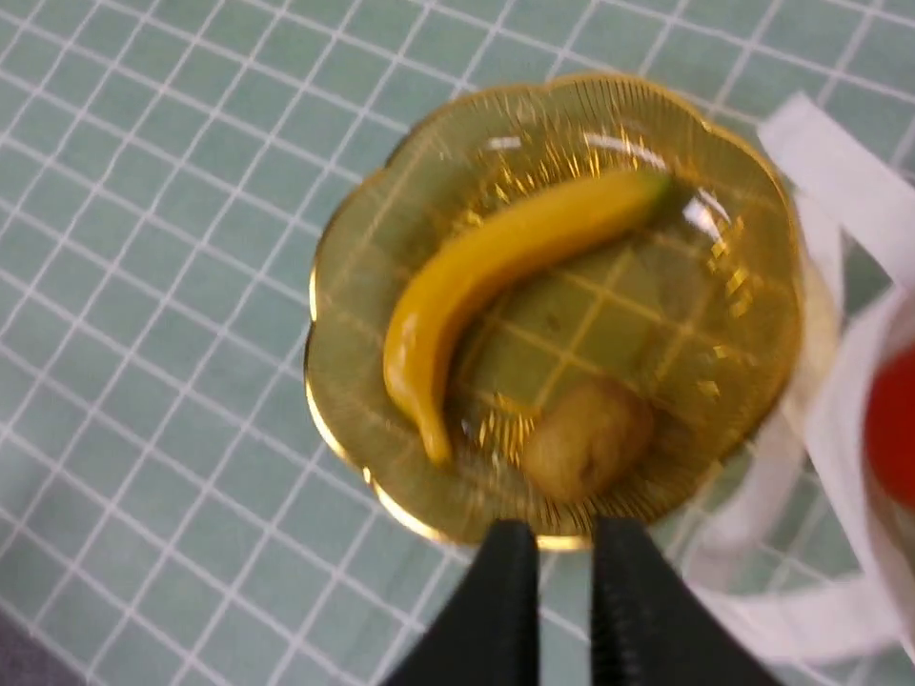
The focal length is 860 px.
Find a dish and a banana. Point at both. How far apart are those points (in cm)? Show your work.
Dish: at (762, 314), depth ≈ 38.7 cm
Banana: at (495, 266), depth ≈ 41.0 cm
Difference in the image plane ≈ 12.3 cm
Depth difference = 41.0 − 38.7 = 2.3 cm
Distance = √(difference in the image plane² + depth difference²) = √(12.3² + 2.3²) = 12.5 cm
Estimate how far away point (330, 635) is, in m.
0.41
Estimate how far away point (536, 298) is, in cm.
42.7
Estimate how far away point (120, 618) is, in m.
0.43
